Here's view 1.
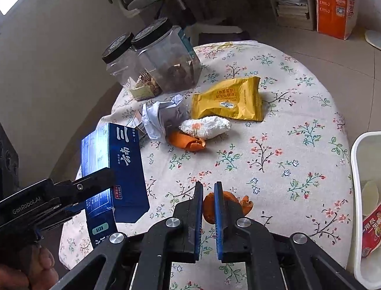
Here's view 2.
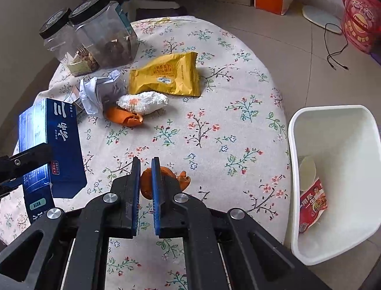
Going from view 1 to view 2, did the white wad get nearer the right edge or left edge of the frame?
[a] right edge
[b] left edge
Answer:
b
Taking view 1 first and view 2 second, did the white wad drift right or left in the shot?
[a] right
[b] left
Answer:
b
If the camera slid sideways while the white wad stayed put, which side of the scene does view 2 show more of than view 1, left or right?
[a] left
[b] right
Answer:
b
